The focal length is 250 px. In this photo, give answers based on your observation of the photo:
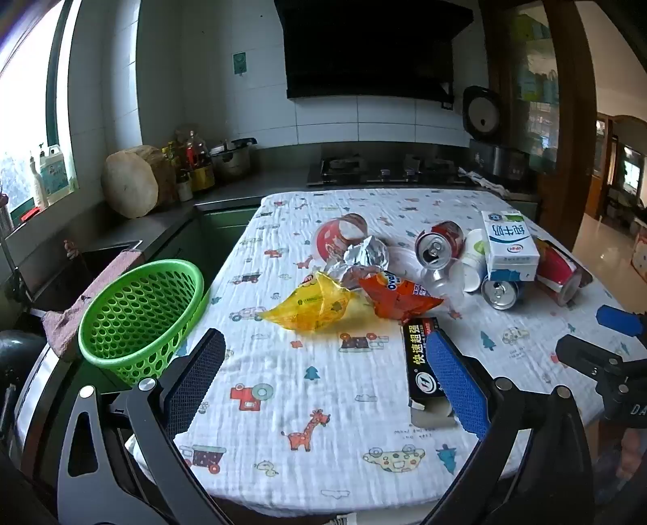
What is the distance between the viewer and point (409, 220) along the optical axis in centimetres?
55.3

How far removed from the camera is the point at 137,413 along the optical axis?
47 mm

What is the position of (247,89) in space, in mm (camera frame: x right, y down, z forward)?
(-419, -911, 1053)

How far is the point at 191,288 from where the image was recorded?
435 millimetres

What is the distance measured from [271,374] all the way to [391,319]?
0.158 metres

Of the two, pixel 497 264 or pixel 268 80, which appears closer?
pixel 497 264

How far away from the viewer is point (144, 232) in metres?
0.671

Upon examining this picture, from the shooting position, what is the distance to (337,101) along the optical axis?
1.121 meters

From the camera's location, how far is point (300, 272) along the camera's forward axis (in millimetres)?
400

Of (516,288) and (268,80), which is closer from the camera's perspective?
(516,288)

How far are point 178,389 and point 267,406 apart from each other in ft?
0.576

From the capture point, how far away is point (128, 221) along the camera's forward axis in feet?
2.615

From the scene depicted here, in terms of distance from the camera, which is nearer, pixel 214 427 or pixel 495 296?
pixel 214 427

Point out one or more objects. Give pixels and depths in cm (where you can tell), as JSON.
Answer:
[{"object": "orange snack bag", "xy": [398, 297], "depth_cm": 24.1}, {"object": "milk carton", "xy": [509, 246], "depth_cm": 23.5}, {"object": "yellow wrapper", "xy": [311, 309], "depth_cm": 27.1}, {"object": "printed tablecloth", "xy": [323, 375], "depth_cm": 23.9}, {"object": "green basket", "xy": [141, 318], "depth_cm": 43.2}, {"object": "black carton", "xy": [423, 359]}]

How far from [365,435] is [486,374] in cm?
15.9

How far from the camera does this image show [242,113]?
44.20 inches

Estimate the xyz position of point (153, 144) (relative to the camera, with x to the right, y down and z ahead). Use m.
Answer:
(-0.796, -0.537, 0.859)

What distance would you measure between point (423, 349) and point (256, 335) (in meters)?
0.195
